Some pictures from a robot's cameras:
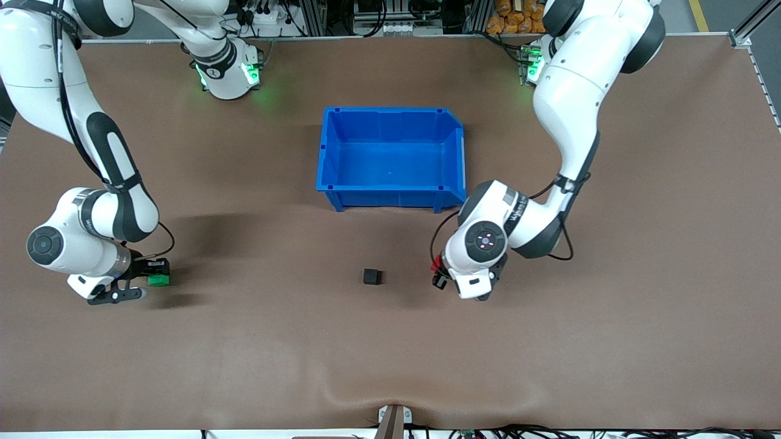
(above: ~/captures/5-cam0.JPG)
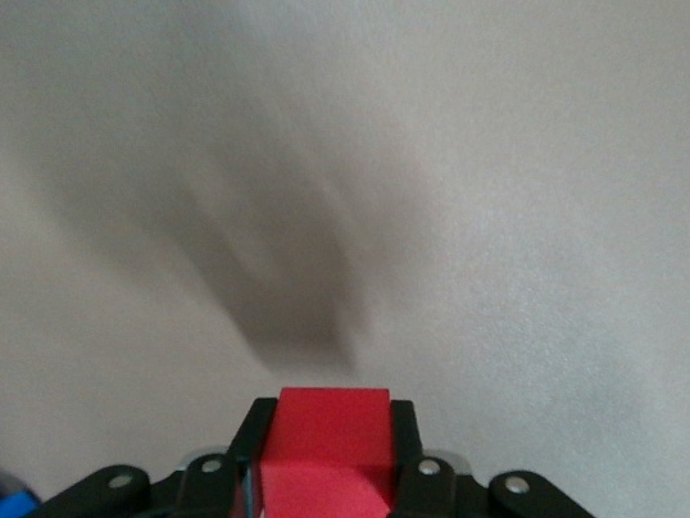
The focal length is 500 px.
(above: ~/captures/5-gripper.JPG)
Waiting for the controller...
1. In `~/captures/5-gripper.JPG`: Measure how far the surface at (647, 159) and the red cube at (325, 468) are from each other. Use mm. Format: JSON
{"result_mm": 143}
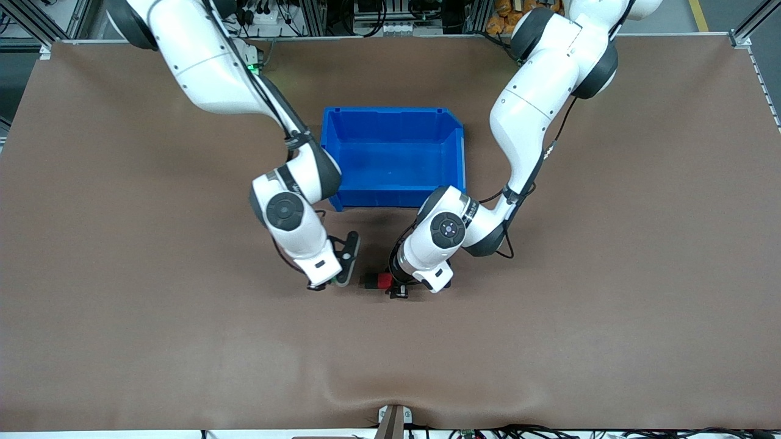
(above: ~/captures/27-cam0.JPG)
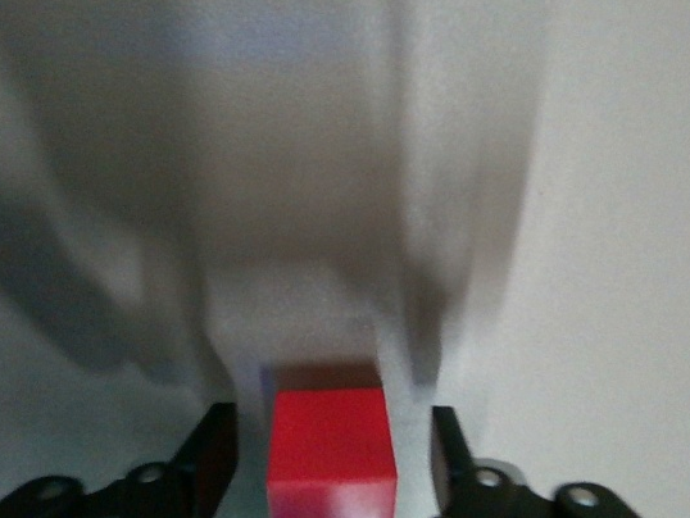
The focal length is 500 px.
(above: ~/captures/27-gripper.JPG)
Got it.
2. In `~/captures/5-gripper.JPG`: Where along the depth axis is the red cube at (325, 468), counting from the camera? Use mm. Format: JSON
{"result_mm": 120}
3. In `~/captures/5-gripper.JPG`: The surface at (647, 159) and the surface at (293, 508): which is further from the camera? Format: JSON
{"result": "surface at (647, 159)"}
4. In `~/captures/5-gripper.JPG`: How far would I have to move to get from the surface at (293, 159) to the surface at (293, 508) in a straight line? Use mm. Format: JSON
{"result_mm": 109}
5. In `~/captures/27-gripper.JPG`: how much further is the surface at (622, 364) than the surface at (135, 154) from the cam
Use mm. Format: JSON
{"result_mm": 36}
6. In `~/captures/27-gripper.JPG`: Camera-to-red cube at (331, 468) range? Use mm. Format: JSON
{"result_mm": 128}
